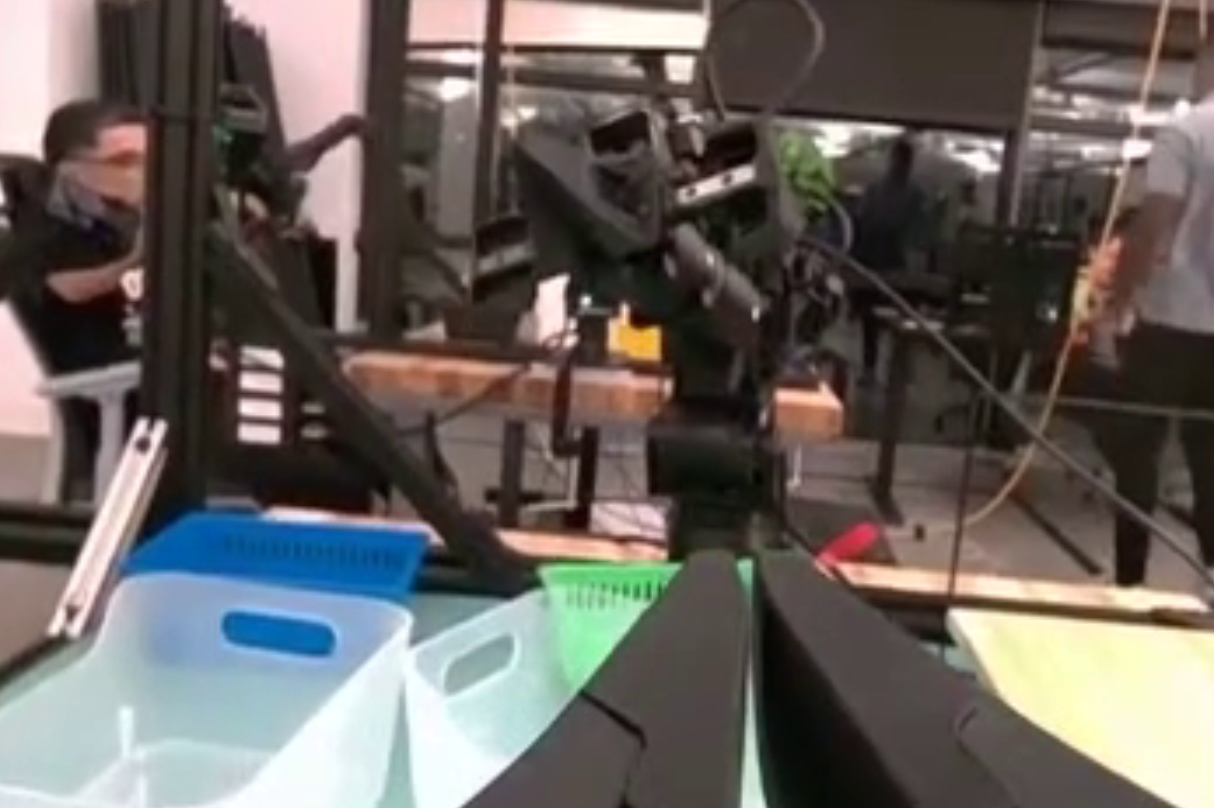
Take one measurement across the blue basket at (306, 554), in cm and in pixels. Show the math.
Real span ≈ 15.0 cm
Edge pixels: (151, 540), (418, 568)
Span in pixels = √((418 - 151)² + (568 - 540)²) = 268 px
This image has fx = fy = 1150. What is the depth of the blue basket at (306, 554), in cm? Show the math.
Distance = focal length × real span / span in pixels = 1150 × 15.0 / 268 = 64.4 cm
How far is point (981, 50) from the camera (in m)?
3.40
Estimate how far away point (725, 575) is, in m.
0.10
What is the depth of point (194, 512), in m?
0.69
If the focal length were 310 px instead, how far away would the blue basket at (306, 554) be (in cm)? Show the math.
Distance = focal length × real span / span in pixels = 310 × 15.0 / 268 = 17.4 cm
